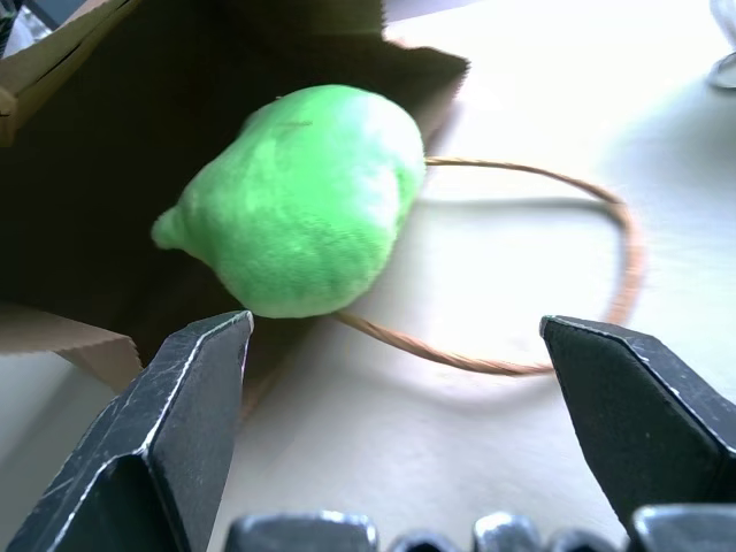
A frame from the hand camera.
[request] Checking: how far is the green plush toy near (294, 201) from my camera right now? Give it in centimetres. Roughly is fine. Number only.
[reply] 13
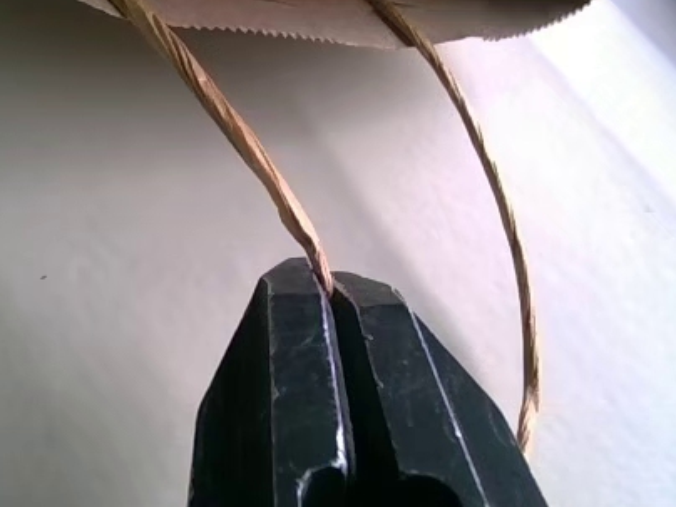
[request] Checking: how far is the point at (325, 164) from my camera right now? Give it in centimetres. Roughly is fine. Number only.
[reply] 15
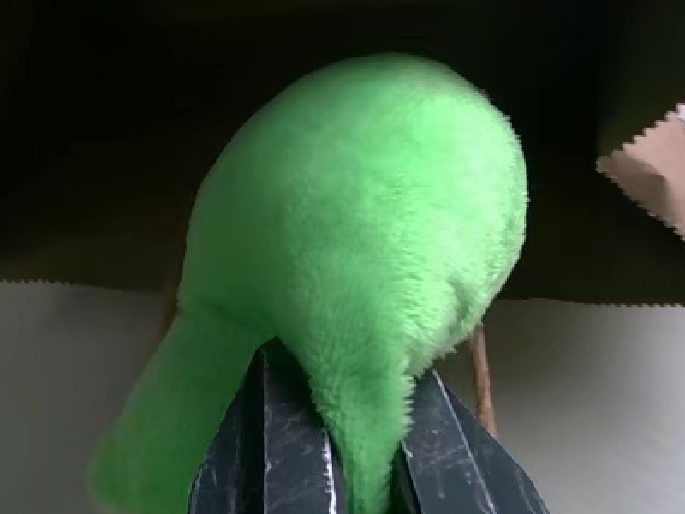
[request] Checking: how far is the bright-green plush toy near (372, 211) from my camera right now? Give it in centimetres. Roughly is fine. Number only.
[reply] 8
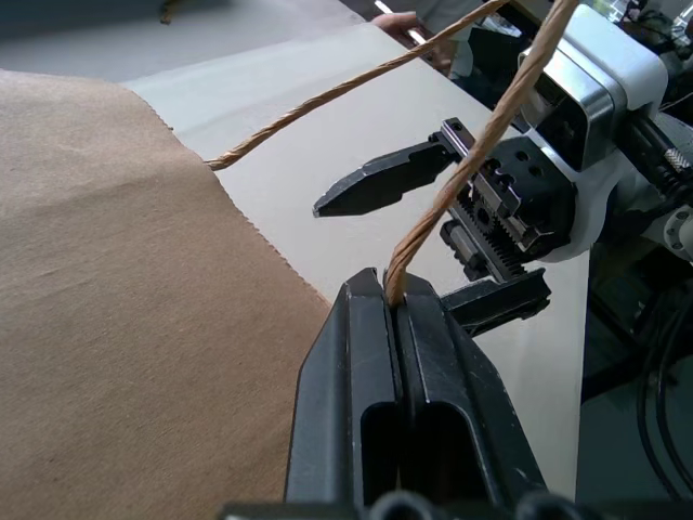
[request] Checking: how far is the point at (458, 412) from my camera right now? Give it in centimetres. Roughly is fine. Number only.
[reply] 6
